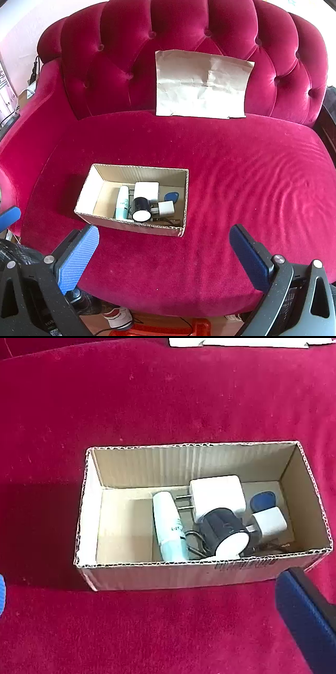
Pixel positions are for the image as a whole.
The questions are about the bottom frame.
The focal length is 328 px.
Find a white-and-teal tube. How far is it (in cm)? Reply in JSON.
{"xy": [168, 527], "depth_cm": 29.9}
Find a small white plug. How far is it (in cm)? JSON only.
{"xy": [271, 522], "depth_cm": 28.6}
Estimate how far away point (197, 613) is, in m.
0.276
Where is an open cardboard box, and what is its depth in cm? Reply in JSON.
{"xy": [199, 572], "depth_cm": 25.2}
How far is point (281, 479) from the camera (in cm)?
33.6
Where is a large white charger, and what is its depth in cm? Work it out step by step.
Pixel: (218, 495)
Edge pixels: (191, 500), (243, 494)
Apparent size = sqrt((243 - 191)**2 + (500 - 494)**2) = 52 px
Actual size ~ 5.2 cm
Depth = focal length * actual size / apparent size = 328 * 5.2 / 52 = 32.8 cm
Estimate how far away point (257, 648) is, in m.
0.253
